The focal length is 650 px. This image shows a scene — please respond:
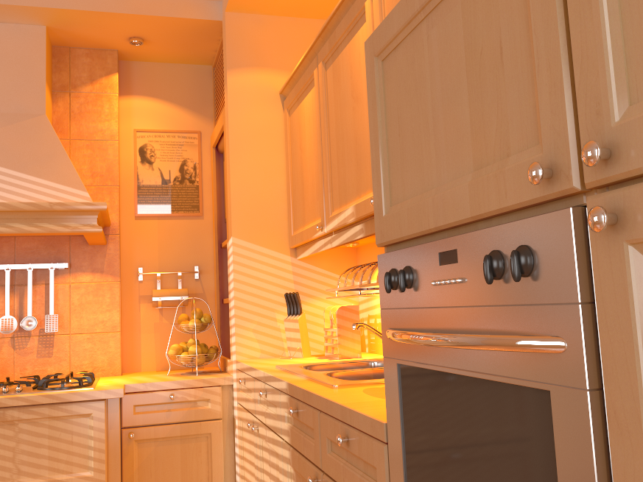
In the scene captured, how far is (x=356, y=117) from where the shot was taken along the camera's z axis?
2.16 meters

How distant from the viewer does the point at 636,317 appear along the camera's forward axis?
612 millimetres

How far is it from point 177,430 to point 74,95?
1.80 m

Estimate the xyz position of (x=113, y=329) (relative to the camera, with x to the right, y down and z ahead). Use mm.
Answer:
(-1061, 450, 3326)

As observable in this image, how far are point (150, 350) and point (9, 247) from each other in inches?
34.8

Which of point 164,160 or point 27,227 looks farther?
point 164,160

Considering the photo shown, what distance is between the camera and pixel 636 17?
0.61 metres

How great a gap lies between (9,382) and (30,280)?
20.9 inches

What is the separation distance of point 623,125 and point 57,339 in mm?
3136

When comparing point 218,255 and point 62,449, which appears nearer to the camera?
point 62,449

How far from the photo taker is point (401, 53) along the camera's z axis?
3.73ft

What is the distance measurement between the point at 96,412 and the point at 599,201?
2494mm

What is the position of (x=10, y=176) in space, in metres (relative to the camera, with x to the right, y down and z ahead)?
(-1.37, -0.28, 2.87)

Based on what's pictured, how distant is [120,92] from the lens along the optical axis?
3.61 meters

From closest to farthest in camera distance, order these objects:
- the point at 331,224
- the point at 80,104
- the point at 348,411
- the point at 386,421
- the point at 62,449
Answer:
the point at 386,421 → the point at 348,411 → the point at 331,224 → the point at 62,449 → the point at 80,104

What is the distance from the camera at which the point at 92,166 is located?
338 centimetres

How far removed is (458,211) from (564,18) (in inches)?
12.1

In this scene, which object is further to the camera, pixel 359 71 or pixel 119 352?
pixel 119 352

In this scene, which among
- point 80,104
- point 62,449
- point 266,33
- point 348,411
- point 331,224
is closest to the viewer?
point 348,411

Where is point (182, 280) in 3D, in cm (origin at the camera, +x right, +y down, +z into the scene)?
(-77, 22, 360)

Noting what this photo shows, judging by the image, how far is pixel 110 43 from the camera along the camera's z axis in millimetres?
3395

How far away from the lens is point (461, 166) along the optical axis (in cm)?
94

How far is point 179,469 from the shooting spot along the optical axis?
9.59ft
